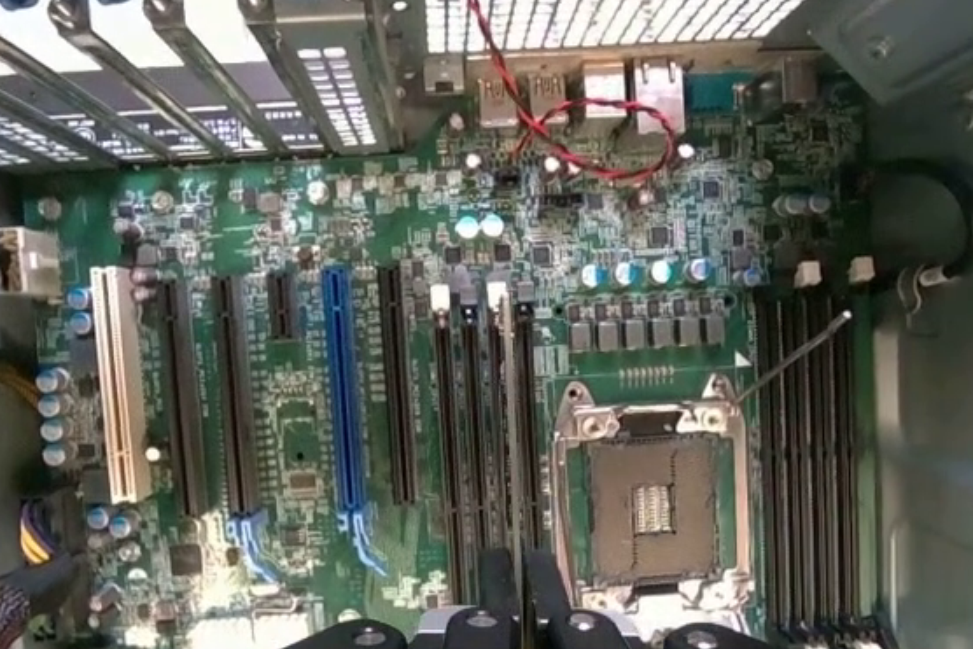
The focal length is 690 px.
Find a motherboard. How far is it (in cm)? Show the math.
Pixel: (298, 450)
Edge pixels: (43, 434), (871, 345)
Apparent size = √((871 − 43)² + (434 − 345)²) = 833 px
Physical size ≈ 32.2 cm
Depth = focal length × physical size ÷ apparent size = 690 × 32.2 ÷ 833 = 26.7 cm
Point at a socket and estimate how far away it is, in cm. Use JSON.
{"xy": [655, 502], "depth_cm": 27.1}
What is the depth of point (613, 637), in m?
0.104
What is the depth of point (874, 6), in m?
0.187
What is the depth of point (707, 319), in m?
0.263
